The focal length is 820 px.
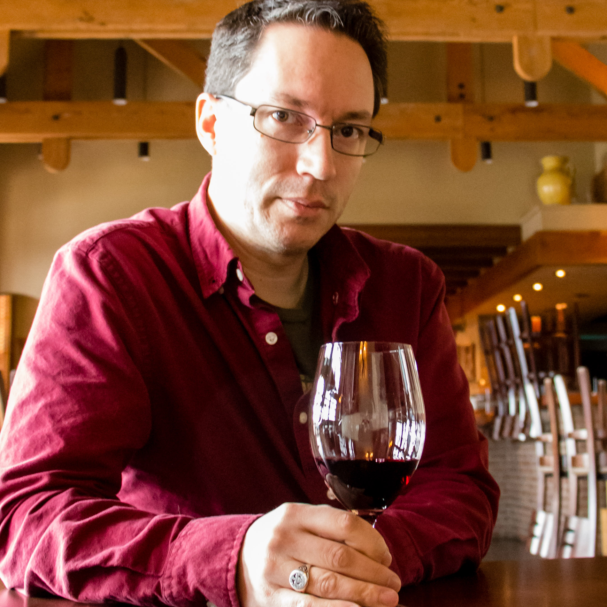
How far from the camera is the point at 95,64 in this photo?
8910 millimetres

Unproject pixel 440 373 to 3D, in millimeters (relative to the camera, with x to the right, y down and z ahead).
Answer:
(203, 103, 1217)

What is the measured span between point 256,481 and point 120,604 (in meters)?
0.37

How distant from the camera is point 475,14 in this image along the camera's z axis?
457cm

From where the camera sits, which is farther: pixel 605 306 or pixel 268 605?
pixel 605 306

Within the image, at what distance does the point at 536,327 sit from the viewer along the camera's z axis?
9813 mm

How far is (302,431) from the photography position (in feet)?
3.48

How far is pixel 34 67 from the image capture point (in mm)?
8852

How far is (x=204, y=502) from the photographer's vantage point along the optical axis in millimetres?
1064

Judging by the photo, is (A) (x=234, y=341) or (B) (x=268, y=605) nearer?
(B) (x=268, y=605)

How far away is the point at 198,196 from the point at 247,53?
231 millimetres

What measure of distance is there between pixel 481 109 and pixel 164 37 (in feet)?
10.7

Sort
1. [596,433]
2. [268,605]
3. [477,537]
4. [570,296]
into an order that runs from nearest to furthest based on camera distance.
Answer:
[268,605]
[477,537]
[596,433]
[570,296]

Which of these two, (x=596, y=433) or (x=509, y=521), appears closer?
(x=596, y=433)

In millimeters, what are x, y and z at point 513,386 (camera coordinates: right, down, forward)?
(1668, 657, 6564)

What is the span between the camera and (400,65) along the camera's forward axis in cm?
927

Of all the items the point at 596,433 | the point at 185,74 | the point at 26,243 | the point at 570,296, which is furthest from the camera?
the point at 570,296

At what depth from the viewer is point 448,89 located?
760 centimetres

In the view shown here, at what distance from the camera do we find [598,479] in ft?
12.8

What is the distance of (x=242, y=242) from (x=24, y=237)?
7.94 meters

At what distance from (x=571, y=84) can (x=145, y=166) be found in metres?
4.87

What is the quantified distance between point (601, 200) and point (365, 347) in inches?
339

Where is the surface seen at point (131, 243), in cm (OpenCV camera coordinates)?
(-23, -8, 111)
